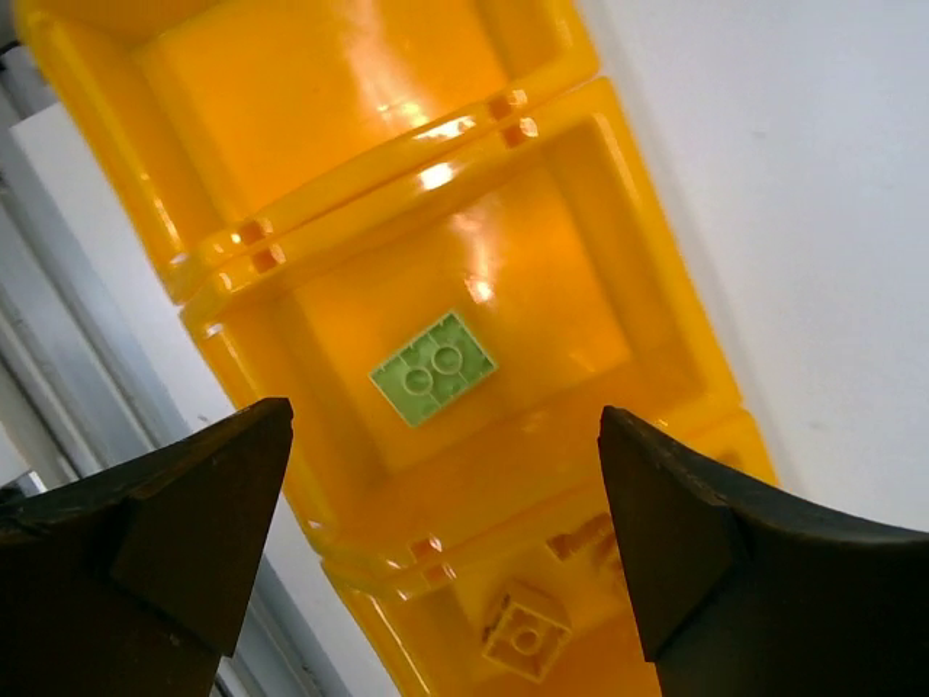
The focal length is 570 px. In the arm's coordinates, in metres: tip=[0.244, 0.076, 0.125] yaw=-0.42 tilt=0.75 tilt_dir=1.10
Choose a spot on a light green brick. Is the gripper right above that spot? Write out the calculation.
Light green brick: at (443, 362)
Going straight down, the gripper lands at: (439, 363)
Offset right in the image ≈ 0.001 m
Offset up in the image ≈ 0.000 m
Image right, in the arm's axes = (cos(yaw), sin(yaw)) = (cos(-0.42), sin(-0.42)) = (0.913, -0.408)
Image up, in the arm's axes = (-sin(yaw), cos(yaw)) = (0.408, 0.913)
Move = offset right · image right + offset up · image up = 0.001 · (0.913, -0.408) + 0.000 · (0.408, 0.913) = (0.001, 0.000) m
Goal = tip + move = (0.244, 0.076) + (0.001, 0.000) = (0.245, 0.076) m
Distance to move = √(0.001² + 0.000²) = 0.001 m
Lined up (within 0.02 m)? 0.001 < 0.02, so yes
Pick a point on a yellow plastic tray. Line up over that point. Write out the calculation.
Yellow plastic tray: at (214, 108)
Going straight down, the gripper lands at: (439, 363)
Offset right in the image ≈ -0.099 m
Offset up in the image ≈ 0.108 m
Image right, in the arm's axes = (cos(yaw), sin(yaw)) = (cos(-0.42), sin(-0.42)) = (0.913, -0.408)
Image up, in the arm's axes = (-sin(yaw), cos(yaw)) = (0.408, 0.913)
Move = offset right · image right + offset up · image up = -0.099 · (0.913, -0.408) + 0.108 · (0.408, 0.913) = (-0.046, 0.139) m
Goal = tip + move = (0.244, 0.076) + (-0.046, 0.139) = (0.198, 0.215) m
Distance to move = √((-0.046)² + 0.139²) = 0.146 m
Lined up already (within 0.02 m)? 0.146 ≥ 0.02, so no
